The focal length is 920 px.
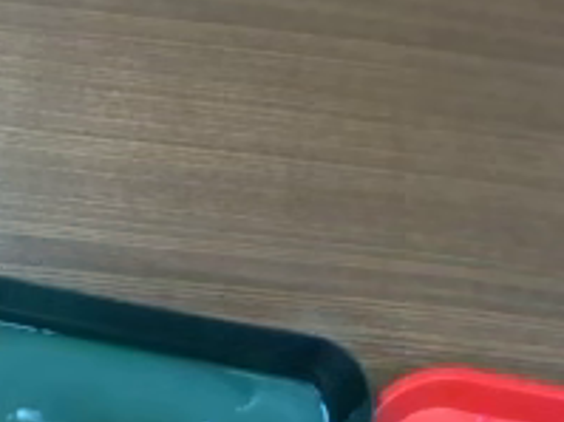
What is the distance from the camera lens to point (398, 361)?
42.1cm

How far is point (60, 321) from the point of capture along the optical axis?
388mm

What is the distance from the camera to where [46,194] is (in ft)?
1.384

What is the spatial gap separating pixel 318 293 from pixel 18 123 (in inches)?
6.47

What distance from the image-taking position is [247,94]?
1.514 feet

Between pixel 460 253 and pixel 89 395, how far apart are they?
0.184 metres

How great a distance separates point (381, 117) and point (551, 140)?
8.5cm

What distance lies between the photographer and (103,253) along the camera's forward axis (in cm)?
41.5

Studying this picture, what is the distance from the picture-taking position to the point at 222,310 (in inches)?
16.35

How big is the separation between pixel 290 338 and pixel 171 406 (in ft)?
0.198

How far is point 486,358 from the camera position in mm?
429

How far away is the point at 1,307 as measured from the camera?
38.4 centimetres

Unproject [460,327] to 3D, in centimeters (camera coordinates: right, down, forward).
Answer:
(7.8, 5.2, 43.3)

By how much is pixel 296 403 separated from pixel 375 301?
0.202 ft

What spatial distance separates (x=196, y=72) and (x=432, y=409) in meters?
0.194

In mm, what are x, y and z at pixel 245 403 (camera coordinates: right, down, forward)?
(-17, 82, 397)

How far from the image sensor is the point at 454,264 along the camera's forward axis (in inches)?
17.51

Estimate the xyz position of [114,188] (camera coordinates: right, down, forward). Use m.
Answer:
(-0.080, -0.011, 0.429)
